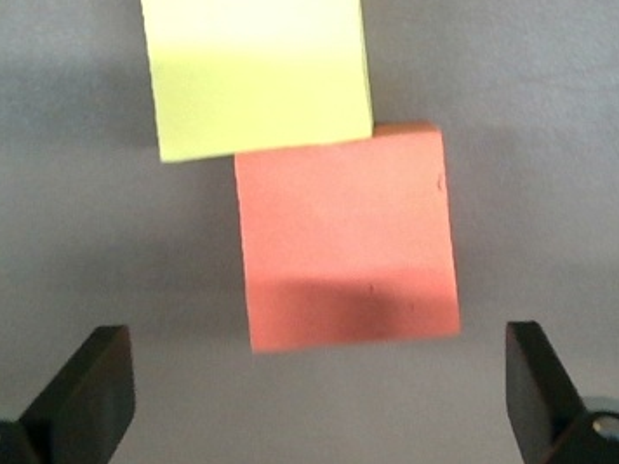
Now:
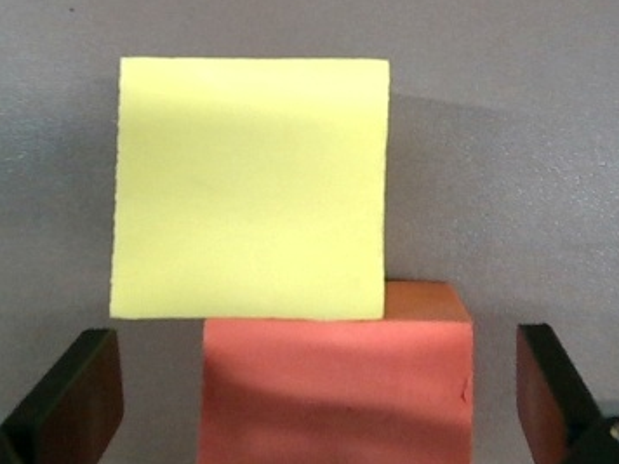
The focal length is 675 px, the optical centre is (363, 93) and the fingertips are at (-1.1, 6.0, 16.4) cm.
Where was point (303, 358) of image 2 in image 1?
[313, 174]
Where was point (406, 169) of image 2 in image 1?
[383, 32]
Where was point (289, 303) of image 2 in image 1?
[297, 132]
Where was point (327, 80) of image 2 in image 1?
out of view
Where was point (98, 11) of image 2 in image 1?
out of view
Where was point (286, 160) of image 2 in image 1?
[278, 22]
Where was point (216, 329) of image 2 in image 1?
[244, 162]
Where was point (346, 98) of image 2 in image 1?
out of view
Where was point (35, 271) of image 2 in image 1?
[90, 153]
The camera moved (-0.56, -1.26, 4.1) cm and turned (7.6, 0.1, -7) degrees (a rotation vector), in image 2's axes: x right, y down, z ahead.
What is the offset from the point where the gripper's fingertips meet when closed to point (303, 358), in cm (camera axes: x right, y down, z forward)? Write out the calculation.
Same point in image 1: (313, 174)
Lens distortion: small
Without the rotation = (313, 174) rotated by (-7.6, -0.1, 7) degrees = (295, 260)
Shift in y = 260 - 358 = -98 px
Pixels from centre = 260 - 93 = 167 px
Depth = (focal length · move down - pixels from centre · move ahead) / shift = (675 · (-1.26) - 167 · 4.1) / (-98) = (-850.5 - 684.7) / (-98) = -1535.2 / (-98) = 15.7 cm
Right of the camera = (x - centre x) · depth / focal length = (303 - 363) · 15.7 / 675 = -1.4 cm
Down from the camera = (y - centre y) · depth / focal length = (358 - 93) · 15.7 / 675 = 6.2 cm
Offset = (right, down, depth) - fingertips = (-1.4, 6.2, 15.7) - (-1.1, 6.0, 16.4) = (-0.3, 0.2, -0.7) cm
If I closed now, would that point be between the fingertips? yes
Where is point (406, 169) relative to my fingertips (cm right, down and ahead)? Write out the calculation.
Same point in image 1: (383, 32)
Lens distortion: small
Without the rotation = (383, 32) rotated by (-7.6, -0.1, 7) degrees = (384, 124)
Shift in y = 124 - 169 = -45 px
Pixels from centre = 124 - 93 = 31 px
Depth = (focal length · move down - pixels from centre · move ahead) / shift = (675 · (-1.26) - 31 · 4.1) / (-45) = (-850.5 - 127.1) / (-45) = -977.6 / (-45) = 21.7 cm
Right of the camera = (x - centre x) · depth / focal length = (406 - 363) · 21.7 / 675 = 1.4 cm
Down from the camera = (y - centre y) · depth / focal length = (169 - 93) · 21.7 / 675 = 2.4 cm
Offset = (right, down, depth) - fingertips = (1.4, 2.4, 21.7) - (-1.1, 6.0, 16.4) = (2.5, -3.6, 5.3) cm
If I closed now, would that point be between the fingertips? no
